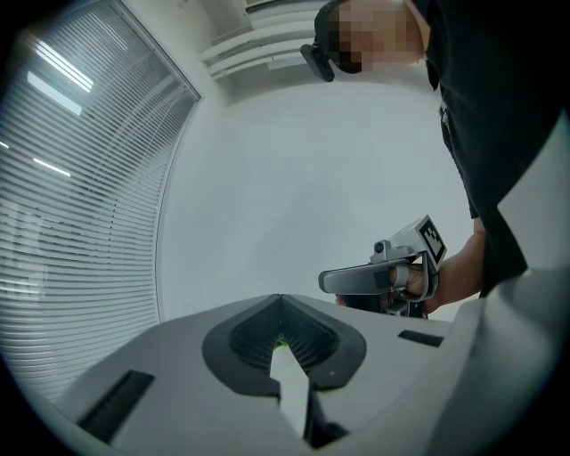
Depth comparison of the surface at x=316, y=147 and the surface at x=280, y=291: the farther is the surface at x=316, y=147.
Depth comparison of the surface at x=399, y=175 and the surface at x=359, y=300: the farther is the surface at x=399, y=175.
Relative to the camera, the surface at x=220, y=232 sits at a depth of 758 mm.
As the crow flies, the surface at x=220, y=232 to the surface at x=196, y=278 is 324 mm.
